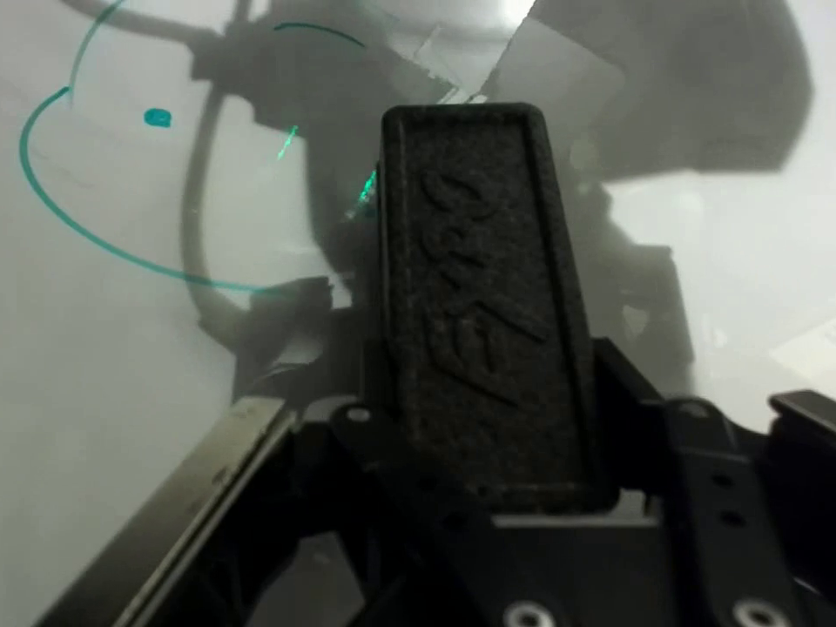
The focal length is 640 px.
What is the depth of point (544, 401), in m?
0.142
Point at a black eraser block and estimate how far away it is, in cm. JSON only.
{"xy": [485, 325], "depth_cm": 15.1}
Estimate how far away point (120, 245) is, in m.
0.209
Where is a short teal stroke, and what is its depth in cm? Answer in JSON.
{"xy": [287, 24], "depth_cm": 26.8}
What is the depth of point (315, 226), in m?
0.226
